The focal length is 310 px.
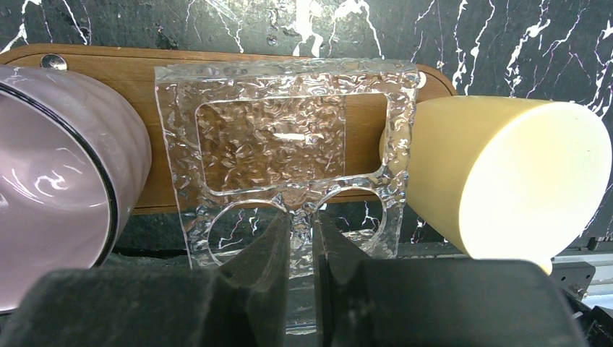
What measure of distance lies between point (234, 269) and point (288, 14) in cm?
18.3

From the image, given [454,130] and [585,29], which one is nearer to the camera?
[454,130]

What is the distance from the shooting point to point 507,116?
0.418ft

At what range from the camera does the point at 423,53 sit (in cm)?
23.9

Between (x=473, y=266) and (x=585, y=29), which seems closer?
(x=473, y=266)

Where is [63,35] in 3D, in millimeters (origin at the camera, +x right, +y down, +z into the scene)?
(-143, -83, 182)

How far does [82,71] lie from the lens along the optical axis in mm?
167

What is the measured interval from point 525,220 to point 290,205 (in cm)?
11.9

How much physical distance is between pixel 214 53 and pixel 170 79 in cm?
8.9

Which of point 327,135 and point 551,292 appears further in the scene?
point 327,135

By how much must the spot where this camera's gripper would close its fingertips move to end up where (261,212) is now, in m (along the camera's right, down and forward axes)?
(-0.035, 0.010, 0.104)

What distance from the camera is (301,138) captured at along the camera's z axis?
0.13 m

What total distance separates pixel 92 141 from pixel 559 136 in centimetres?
19.1

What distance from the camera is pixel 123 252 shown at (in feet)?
0.78

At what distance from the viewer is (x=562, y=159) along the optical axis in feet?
0.49

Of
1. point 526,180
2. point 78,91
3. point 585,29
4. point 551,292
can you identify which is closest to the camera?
point 551,292

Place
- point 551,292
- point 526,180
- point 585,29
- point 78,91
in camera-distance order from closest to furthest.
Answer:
point 551,292
point 78,91
point 526,180
point 585,29

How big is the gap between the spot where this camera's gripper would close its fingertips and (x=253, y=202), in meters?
0.03

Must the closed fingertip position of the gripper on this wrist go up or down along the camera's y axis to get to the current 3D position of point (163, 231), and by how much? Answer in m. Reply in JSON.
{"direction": "down", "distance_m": 0.023}

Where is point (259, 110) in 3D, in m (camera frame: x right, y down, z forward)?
(-0.018, -0.025, 0.118)

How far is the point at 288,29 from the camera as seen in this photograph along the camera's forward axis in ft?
0.69

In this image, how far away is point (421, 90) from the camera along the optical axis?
21.8 cm

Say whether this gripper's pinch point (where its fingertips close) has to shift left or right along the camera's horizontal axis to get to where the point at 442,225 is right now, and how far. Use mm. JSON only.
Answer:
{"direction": "right", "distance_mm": 64}

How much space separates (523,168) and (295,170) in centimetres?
11.2

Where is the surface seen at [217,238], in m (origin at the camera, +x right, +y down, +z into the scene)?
(-0.072, 0.050, 0.253)

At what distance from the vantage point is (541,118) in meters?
0.13

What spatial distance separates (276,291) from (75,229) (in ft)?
0.45
